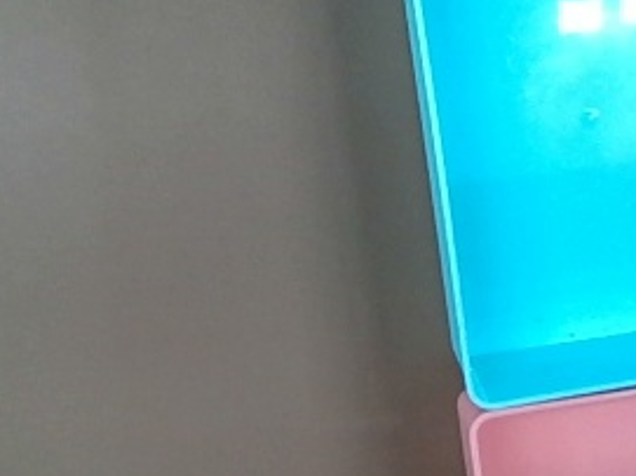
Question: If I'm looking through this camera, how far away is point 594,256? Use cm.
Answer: approx. 62.8 centimetres

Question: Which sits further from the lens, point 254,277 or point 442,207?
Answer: point 254,277

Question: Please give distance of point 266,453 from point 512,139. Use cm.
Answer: approx. 27.4 centimetres

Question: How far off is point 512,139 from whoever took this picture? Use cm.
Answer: approx. 62.2 centimetres

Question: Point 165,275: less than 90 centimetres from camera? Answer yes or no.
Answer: yes

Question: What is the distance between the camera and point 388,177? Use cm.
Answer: approx. 62.0 centimetres

